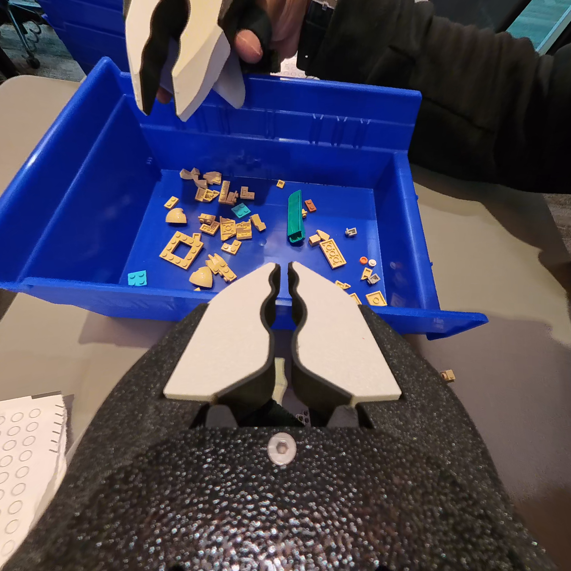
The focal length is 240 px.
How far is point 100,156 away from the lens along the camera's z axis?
203 mm

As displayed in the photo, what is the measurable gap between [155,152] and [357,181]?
0.775 feet

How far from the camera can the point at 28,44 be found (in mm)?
1778

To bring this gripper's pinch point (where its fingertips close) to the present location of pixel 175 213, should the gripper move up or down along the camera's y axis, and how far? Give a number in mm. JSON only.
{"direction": "up", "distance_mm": 66}

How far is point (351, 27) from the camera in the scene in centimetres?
22.3

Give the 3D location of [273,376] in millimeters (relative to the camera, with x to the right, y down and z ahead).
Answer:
(-4, 29, 77)

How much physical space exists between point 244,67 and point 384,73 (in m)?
0.14

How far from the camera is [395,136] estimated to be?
0.24 m

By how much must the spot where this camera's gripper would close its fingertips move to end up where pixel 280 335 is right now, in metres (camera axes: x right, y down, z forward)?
(-0.004, 0.057, 0.078)

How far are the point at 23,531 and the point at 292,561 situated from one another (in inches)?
8.28

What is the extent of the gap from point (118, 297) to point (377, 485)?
0.495 ft

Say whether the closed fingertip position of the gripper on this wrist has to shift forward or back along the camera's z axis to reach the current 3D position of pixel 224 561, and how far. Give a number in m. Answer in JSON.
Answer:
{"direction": "back", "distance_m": 0.107}

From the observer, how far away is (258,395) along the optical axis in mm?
72

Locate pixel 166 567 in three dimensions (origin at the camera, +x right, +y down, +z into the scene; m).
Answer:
(-0.018, 0.042, 0.036)

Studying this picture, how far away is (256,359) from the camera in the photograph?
0.07 meters

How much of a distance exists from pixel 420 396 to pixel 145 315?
0.653ft

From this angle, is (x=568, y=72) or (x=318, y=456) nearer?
(x=318, y=456)

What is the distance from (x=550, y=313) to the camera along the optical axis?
0.25 meters

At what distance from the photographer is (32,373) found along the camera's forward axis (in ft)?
0.64

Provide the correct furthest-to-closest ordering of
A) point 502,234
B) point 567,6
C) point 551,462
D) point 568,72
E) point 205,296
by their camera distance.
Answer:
point 567,6 → point 502,234 → point 568,72 → point 551,462 → point 205,296

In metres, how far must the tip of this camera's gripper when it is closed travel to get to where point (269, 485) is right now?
0.11

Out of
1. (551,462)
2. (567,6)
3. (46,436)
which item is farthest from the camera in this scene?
(567,6)

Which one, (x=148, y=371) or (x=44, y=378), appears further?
(x=44, y=378)

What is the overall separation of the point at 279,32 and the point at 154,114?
0.452 feet

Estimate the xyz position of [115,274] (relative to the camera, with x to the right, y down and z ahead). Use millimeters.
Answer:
(-160, -11, 225)

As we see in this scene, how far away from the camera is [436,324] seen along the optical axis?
0.462 ft
